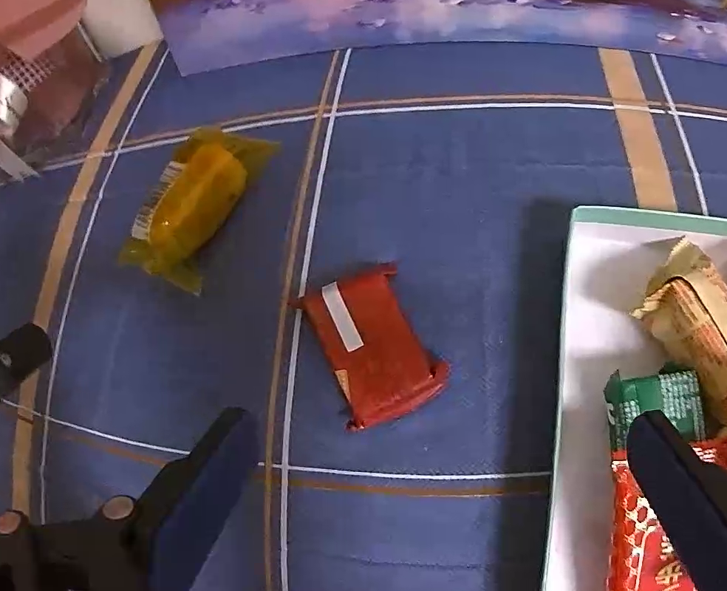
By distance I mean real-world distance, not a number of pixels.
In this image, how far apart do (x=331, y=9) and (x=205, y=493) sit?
12.74 inches

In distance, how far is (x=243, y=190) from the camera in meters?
0.29

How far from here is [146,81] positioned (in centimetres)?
37.3

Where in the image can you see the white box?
(569,351)

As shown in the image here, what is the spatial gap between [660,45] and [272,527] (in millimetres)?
413

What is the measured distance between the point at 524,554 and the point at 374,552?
72 millimetres

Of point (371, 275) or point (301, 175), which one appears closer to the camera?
point (371, 275)

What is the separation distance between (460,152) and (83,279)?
288 millimetres

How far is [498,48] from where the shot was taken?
0.943 ft

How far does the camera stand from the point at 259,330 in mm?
251

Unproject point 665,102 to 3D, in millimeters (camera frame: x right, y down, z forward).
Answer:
(204, -135, 242)

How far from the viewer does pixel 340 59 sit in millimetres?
316

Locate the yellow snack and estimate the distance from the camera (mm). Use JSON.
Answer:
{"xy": [196, 203], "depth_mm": 252}

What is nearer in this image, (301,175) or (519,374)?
(519,374)

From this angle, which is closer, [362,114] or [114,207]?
[362,114]

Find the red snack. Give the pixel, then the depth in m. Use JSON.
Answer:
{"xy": [373, 343], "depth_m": 0.208}

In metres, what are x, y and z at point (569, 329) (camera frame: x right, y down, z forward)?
(0.101, 0.017, 0.208)

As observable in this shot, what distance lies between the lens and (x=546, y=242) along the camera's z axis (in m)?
0.23

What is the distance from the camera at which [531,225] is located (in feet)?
0.77

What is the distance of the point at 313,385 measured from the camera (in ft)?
0.76
